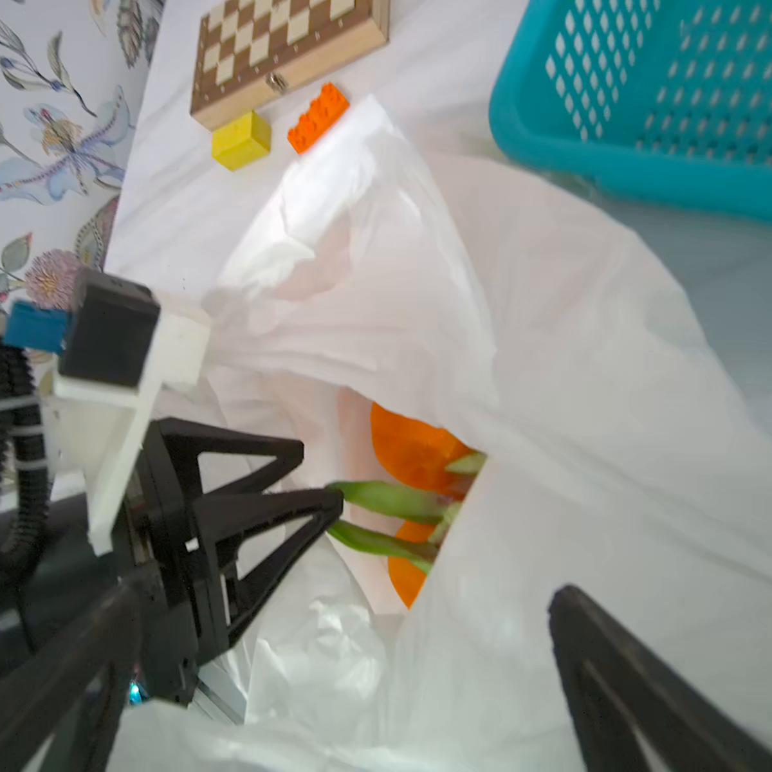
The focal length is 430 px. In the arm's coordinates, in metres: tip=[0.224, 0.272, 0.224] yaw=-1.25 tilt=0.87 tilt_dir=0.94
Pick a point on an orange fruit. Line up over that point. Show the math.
Orange fruit: pixel (417, 532)
Spot straight below the gripper: (527, 512)
Error right in the picture ≈ -0.045 m
Error up in the picture ≈ -0.006 m
Picture right, in the arm's axes = (cos(yaw), sin(yaw)) = (cos(-1.25), sin(-1.25)) = (0.315, -0.949)
Picture up, in the arm's axes = (-sin(yaw), cos(yaw)) = (0.949, 0.315)
Move = error right × picture right + error up × picture up = -0.045 × (0.315, -0.949) + (-0.006) × (0.949, 0.315) = (-0.020, 0.041) m
Target = tip + move = (0.224, 0.272) + (-0.020, 0.041) = (0.204, 0.313) m
Length of the move = √((-0.020)² + 0.041²) = 0.046 m
Lined up before the move (within 0.02 m)? 0.046 ≥ 0.02, so no
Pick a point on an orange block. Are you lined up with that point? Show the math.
Orange block: pixel (327, 108)
Spot straight below the gripper: (527, 512)
Error right in the picture ≈ -0.146 m
Error up in the picture ≈ 0.335 m
Picture right, in the arm's axes = (cos(yaw), sin(yaw)) = (cos(-1.25), sin(-1.25)) = (0.315, -0.949)
Picture up, in the arm's axes = (-sin(yaw), cos(yaw)) = (0.949, 0.315)
Move = error right × picture right + error up × picture up = -0.146 × (0.315, -0.949) + 0.335 × (0.949, 0.315) = (0.272, 0.244) m
Target = tip + move = (0.224, 0.272) + (0.272, 0.244) = (0.496, 0.516) m
Length of the move = √(0.272² + 0.244²) = 0.365 m
Lined up (within 0.02 m)? 0.365 ≥ 0.02, so no
